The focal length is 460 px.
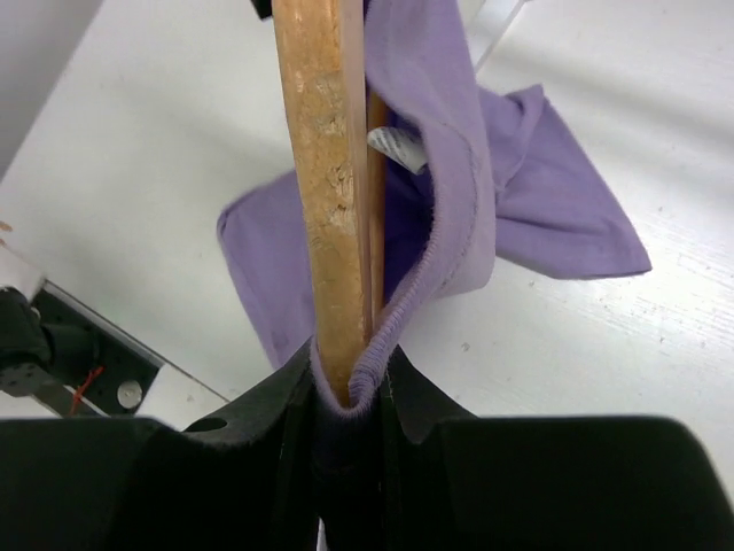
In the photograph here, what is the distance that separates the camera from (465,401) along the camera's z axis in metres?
0.409

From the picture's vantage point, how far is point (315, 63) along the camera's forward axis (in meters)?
0.084

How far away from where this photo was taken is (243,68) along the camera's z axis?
53.5 cm

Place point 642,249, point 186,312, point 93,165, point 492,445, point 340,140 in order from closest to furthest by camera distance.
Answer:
1. point 492,445
2. point 340,140
3. point 642,249
4. point 186,312
5. point 93,165

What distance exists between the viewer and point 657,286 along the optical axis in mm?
389

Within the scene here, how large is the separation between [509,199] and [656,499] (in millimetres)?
401

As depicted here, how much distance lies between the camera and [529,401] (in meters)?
0.396

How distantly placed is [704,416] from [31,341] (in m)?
0.581

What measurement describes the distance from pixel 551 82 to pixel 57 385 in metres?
0.631

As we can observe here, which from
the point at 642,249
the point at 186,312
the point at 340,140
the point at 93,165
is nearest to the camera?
the point at 340,140

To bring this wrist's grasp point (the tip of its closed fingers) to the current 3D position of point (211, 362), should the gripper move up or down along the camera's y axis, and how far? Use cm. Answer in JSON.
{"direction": "down", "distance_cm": 6.8}

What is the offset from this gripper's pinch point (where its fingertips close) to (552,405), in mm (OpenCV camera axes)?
(164, 91, 242)

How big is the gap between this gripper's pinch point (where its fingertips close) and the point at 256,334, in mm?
341

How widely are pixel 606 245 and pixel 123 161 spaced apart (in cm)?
54.7

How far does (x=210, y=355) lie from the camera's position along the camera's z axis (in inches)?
18.77

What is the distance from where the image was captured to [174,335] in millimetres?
491

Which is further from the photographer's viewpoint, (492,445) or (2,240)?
(2,240)

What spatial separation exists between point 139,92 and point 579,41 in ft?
1.688

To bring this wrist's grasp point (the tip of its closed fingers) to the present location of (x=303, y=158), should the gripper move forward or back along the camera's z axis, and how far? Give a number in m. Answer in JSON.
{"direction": "back", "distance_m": 0.059}

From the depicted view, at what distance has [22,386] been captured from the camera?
1.384ft

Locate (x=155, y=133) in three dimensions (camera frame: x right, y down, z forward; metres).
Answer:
(-0.261, -0.177, 0.548)

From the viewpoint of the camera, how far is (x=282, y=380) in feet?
0.323

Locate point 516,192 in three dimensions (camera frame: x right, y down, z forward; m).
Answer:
(0.133, -0.078, 0.408)

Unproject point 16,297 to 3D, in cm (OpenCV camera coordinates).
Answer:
(-33.4, 1.8, 42.4)

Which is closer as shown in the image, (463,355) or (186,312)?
(463,355)

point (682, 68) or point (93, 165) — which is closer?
point (682, 68)

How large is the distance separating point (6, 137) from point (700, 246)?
82.7cm
